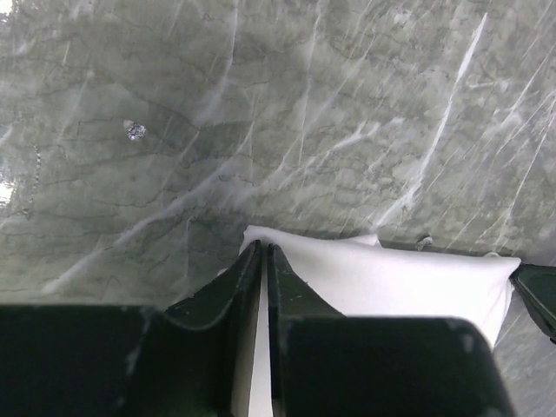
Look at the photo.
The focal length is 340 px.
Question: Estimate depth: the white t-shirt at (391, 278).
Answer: Maybe 20.6 cm.

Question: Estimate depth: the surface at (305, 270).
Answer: Maybe 17.7 cm.

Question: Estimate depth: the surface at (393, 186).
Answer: Maybe 18.2 cm.

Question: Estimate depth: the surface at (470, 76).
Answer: Maybe 17.7 cm.

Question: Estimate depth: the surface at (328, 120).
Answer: Maybe 14.8 cm.

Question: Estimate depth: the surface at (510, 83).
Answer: Maybe 19.4 cm.

